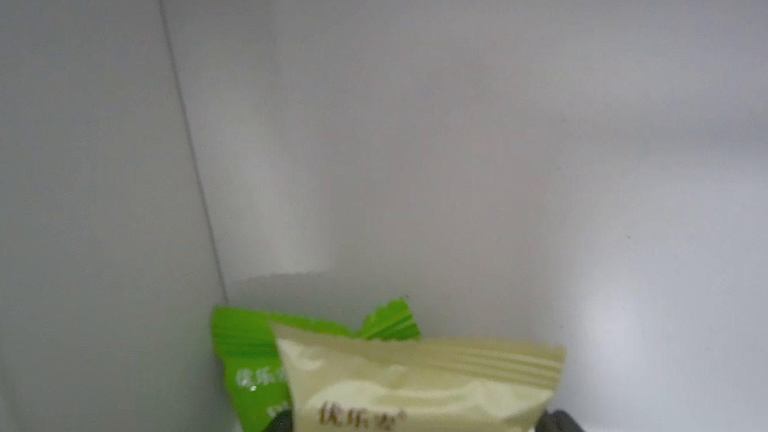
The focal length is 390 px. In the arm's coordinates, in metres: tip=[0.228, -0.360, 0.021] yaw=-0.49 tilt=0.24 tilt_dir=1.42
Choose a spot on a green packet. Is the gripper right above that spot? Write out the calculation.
Green packet: at (243, 338)
Spot straight below the gripper: (404, 410)
Gap right in the image ≈ -0.037 m
Gap up in the image ≈ 0.020 m
Image right, in the arm's axes = (cos(yaw), sin(yaw)) = (cos(-0.49), sin(-0.49)) = (0.882, -0.471)
Image up, in the arm's axes = (-sin(yaw), cos(yaw)) = (0.471, 0.882)
Move = gap right × image right + gap up × image up = -0.037 × (0.882, -0.471) + 0.020 × (0.471, 0.882) = (-0.023, 0.035) m
New position = tip + move = (0.228, -0.360) + (-0.023, 0.035) = (0.205, -0.325) m
Distance to move = √((-0.023)² + 0.035²) = 0.042 m
Lined up (within 0.02 m)? 0.042 ≥ 0.02, so no
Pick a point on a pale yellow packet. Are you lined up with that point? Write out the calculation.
Pale yellow packet: at (411, 416)
Spot straight below the gripper: (404, 410)
Gap right in the image ≈ 0.003 m
Gap up in the image ≈ 0.020 m
Image right, in the arm's axes = (cos(yaw), sin(yaw)) = (cos(-0.49), sin(-0.49)) = (0.882, -0.471)
Image up, in the arm's axes = (-sin(yaw), cos(yaw)) = (0.471, 0.882)
Move = gap right × image right + gap up × image up = 0.003 × (0.882, -0.471) + 0.020 × (0.471, 0.882) = (0.012, 0.016) m
New position = tip + move = (0.228, -0.360) + (0.012, 0.016) = (0.240, -0.344) m
Distance to move = √(0.012² + 0.016²) = 0.02000 m
Lined up (within 0.02 m)? 0.02000 ≥ 0.02, so no
